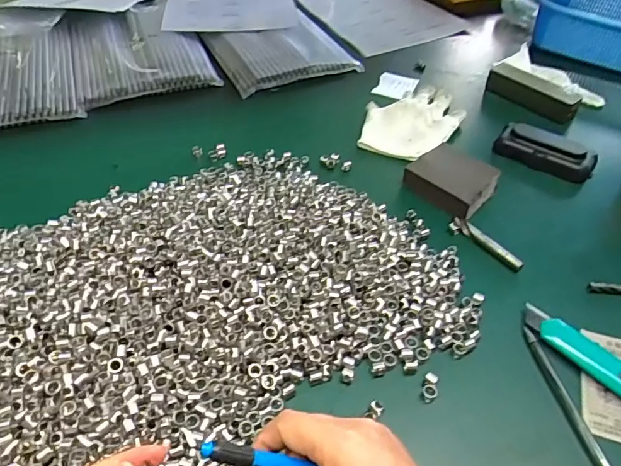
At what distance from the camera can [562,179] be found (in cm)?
54.7

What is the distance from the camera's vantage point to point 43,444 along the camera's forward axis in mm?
314

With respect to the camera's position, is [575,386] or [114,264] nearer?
[575,386]

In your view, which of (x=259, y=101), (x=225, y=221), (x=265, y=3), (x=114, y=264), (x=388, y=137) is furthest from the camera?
(x=265, y=3)

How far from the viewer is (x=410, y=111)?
61.5 cm

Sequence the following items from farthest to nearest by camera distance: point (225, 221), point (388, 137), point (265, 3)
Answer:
point (265, 3)
point (388, 137)
point (225, 221)

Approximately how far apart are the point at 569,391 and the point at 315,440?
0.727ft

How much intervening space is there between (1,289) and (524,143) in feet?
1.815

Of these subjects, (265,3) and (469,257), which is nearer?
(469,257)

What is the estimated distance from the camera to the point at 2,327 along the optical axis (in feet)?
1.196

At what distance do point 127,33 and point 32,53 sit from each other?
0.138 m

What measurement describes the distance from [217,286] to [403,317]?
157 millimetres

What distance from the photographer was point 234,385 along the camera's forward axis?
0.344 metres

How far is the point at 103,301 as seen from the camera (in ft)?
1.217

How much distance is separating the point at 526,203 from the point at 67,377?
1.597 feet

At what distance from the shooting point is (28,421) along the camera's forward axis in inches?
12.64

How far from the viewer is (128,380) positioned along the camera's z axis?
343 mm

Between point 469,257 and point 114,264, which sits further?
point 469,257

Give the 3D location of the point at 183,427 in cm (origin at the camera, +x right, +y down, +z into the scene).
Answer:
(-8.7, 13.4, 33.0)

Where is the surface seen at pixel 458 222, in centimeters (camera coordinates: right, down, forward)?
(14.8, -1.0, 47.8)

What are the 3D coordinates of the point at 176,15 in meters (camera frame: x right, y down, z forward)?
(-0.217, -0.353, 0.776)

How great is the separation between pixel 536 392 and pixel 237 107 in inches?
19.06

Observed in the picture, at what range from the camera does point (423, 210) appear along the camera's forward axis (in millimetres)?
494
